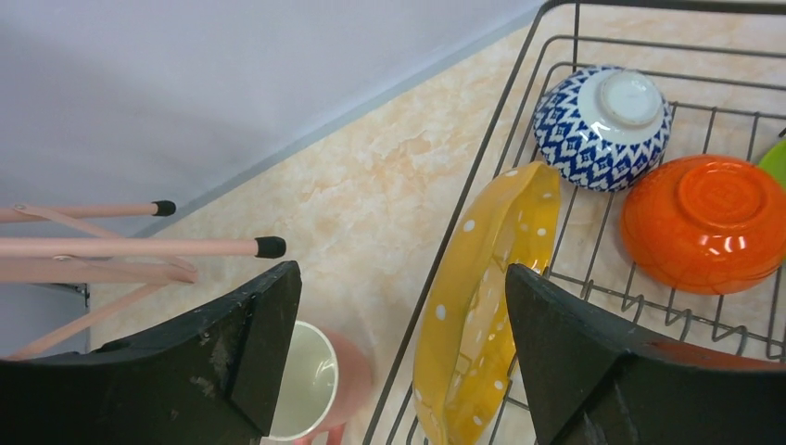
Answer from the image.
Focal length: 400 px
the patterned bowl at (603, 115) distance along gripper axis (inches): 7
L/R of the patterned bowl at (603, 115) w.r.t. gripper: right
